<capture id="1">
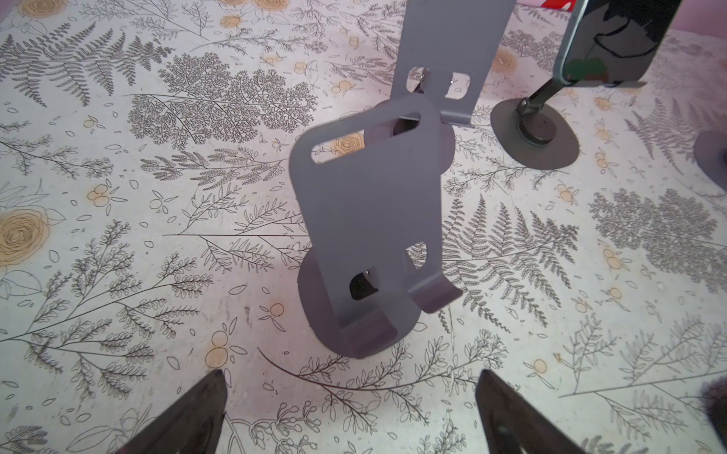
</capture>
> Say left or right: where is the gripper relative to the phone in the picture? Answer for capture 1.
left
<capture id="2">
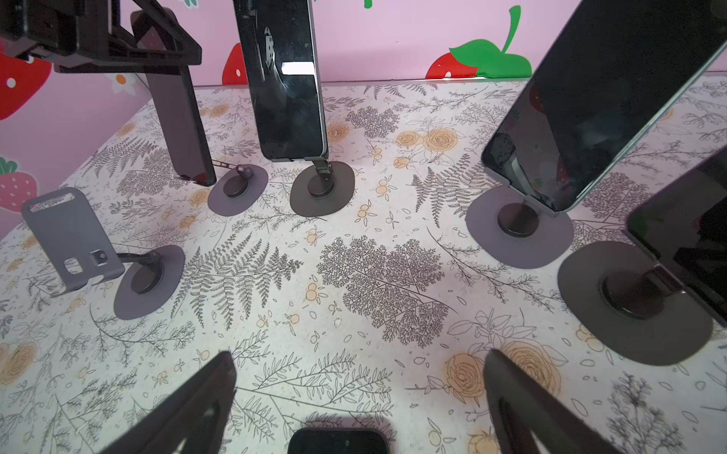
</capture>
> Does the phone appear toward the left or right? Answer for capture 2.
right
